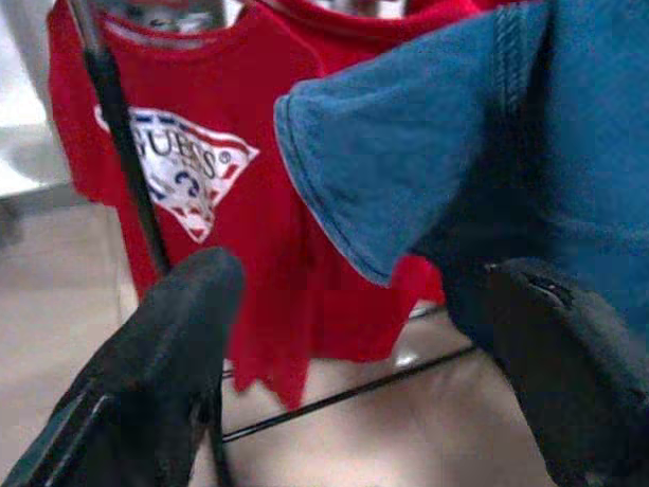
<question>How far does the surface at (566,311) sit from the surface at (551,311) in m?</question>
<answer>0.003</answer>
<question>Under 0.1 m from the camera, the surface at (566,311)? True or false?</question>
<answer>True</answer>
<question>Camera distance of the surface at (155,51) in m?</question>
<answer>0.427</answer>
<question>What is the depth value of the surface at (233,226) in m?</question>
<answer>0.537</answer>
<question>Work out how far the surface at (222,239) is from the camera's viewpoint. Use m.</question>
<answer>0.556</answer>
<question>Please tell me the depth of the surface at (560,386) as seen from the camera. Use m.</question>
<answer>0.073</answer>
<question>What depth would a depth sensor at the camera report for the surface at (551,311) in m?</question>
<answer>0.075</answer>
